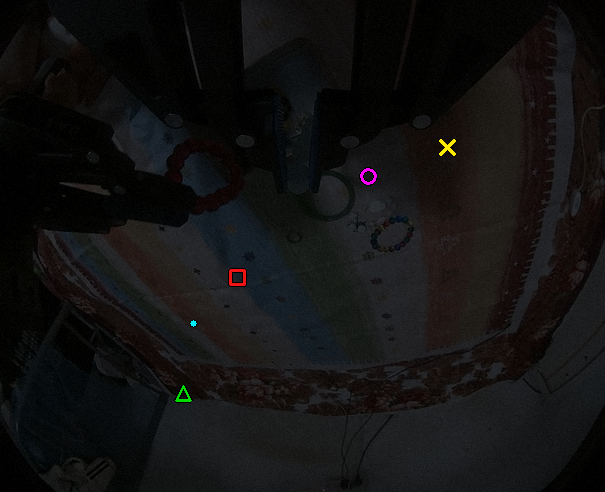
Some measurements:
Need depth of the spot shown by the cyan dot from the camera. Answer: I'd estimate 0.620 m.
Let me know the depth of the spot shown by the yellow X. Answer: Somewhere near 0.218 m.
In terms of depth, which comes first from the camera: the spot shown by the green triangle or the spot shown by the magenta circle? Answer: The spot shown by the magenta circle is closest.
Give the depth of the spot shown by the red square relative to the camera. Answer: 0.433 m.
